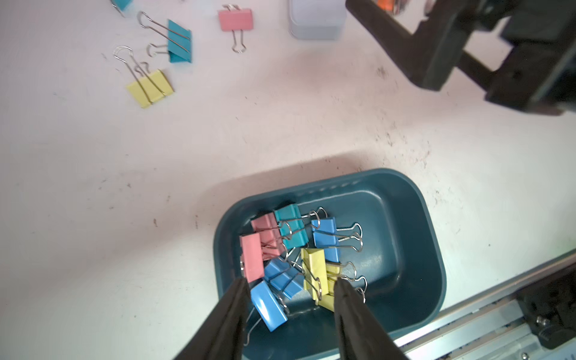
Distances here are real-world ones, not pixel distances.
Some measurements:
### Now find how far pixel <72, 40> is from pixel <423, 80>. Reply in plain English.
The distance is about 486 mm.

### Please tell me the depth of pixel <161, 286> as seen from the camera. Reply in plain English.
About 264 mm.

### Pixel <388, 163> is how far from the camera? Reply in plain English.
About 304 mm.

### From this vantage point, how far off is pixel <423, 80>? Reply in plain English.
Looks like 86 mm.

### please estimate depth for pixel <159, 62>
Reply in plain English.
It's roughly 316 mm from the lens.

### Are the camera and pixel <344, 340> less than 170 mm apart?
yes

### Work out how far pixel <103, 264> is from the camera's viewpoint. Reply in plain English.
The camera is 265 mm from pixel <103, 264>.

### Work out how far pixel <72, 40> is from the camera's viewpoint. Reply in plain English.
Somewhere near 315 mm.

